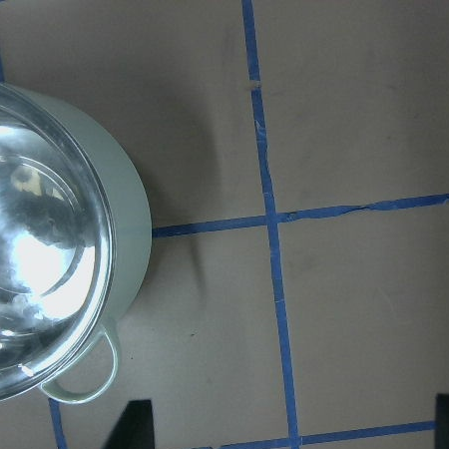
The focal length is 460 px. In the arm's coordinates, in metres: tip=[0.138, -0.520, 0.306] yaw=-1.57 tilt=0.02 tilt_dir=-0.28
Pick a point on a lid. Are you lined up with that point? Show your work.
Lid: at (25, 233)
Where the gripper would land: (267, 276)
Offset right in the picture ≈ -0.218 m
Offset up in the picture ≈ 0.048 m
Picture right, in the arm's axes = (cos(yaw), sin(yaw)) = (cos(-1.57), sin(-1.57)) = (0.001, -1.000)
Picture up, in the arm's axes = (-sin(yaw), cos(yaw)) = (1.000, 0.001)
Move = offset right × picture right + offset up × picture up = -0.218 × (0.001, -1.000) + 0.048 × (1.000, 0.001) = (0.048, 0.218) m
Goal = tip + move = (0.138, -0.520) + (0.048, 0.218) = (0.186, -0.302) m
Distance to move = √(0.048² + 0.218²) = 0.223 m
Lined up (within 0.02 m)? 0.223 ≥ 0.02, so no
